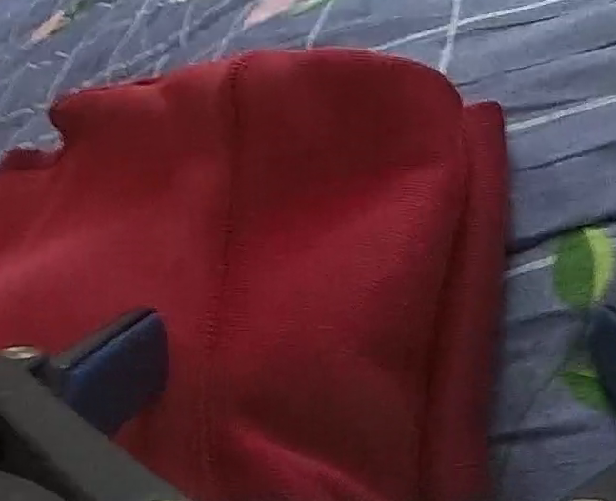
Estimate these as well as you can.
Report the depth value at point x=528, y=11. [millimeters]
Somewhere near 246 millimeters.

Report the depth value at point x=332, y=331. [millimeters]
Roughly 137 millimeters.

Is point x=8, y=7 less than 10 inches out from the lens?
No.

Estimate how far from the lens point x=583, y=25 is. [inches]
8.9 inches or so.

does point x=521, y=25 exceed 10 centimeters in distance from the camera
Yes.

